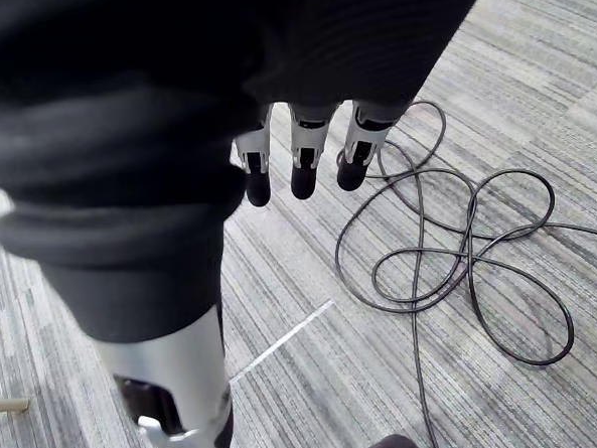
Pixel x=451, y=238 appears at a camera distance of 51.5 centimetres.
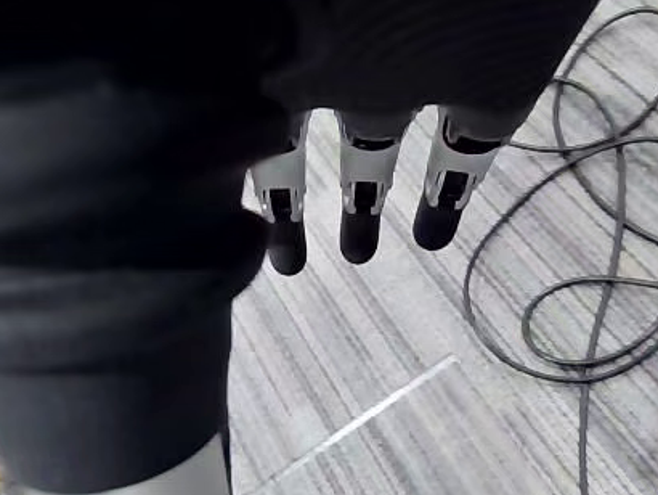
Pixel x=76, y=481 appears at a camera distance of 5.9 centimetres.
